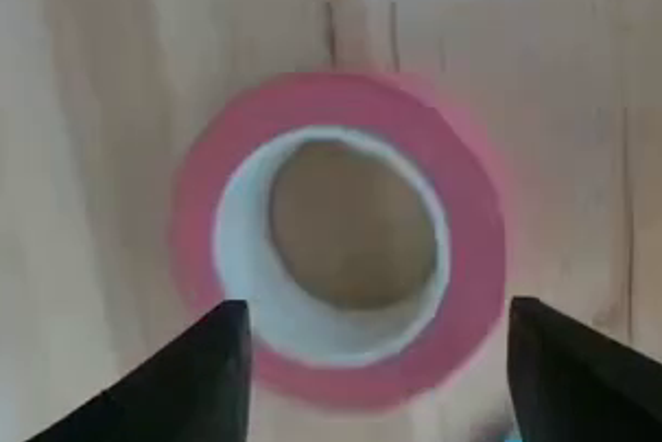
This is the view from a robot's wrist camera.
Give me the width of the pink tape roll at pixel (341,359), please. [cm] 5.8 centimeters
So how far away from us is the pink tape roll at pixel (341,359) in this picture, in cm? 12.0 centimeters
